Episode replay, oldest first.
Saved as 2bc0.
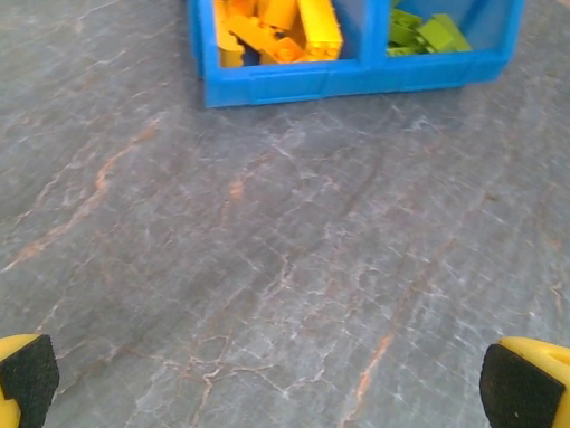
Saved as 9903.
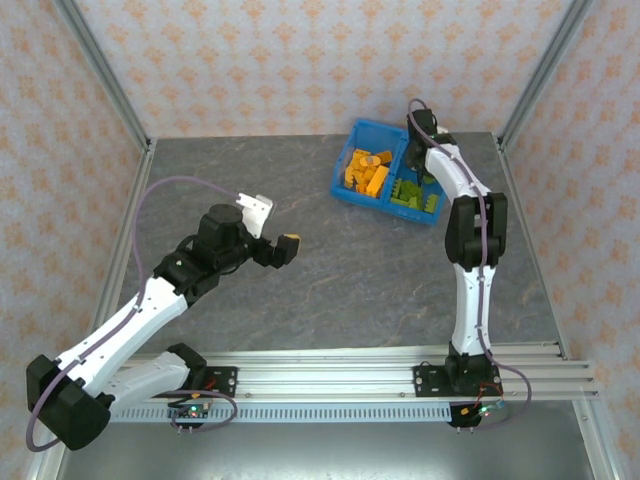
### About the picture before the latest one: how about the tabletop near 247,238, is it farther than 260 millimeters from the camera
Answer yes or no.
yes

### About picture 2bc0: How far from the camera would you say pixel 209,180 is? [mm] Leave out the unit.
376

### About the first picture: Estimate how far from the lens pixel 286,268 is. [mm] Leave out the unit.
347

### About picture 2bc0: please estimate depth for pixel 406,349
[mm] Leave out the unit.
331

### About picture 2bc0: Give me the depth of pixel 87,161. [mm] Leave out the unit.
366

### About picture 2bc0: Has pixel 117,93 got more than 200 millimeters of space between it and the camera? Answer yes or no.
yes

